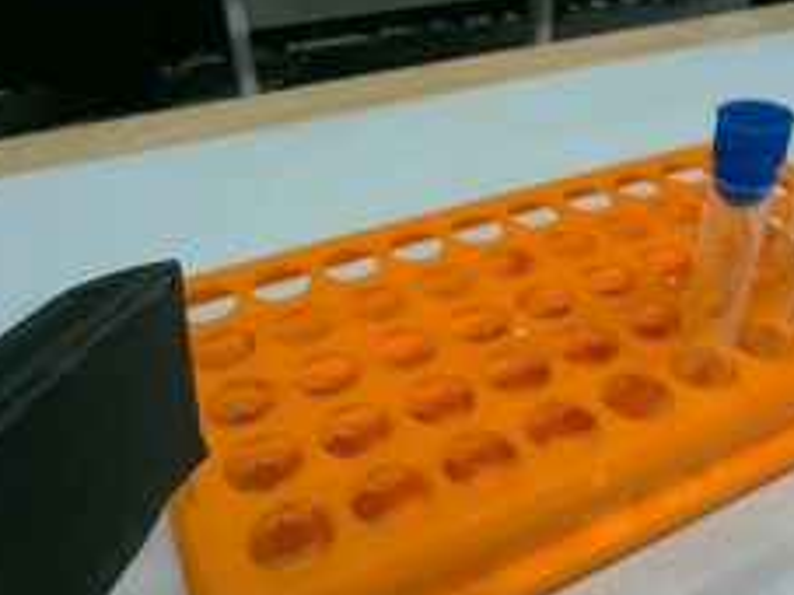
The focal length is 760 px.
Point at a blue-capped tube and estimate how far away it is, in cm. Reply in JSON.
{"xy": [753, 120], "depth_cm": 16.2}
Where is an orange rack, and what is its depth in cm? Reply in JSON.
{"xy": [463, 442], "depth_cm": 18.7}
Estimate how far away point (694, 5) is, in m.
2.55
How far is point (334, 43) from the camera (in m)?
2.21
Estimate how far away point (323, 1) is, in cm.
175.3
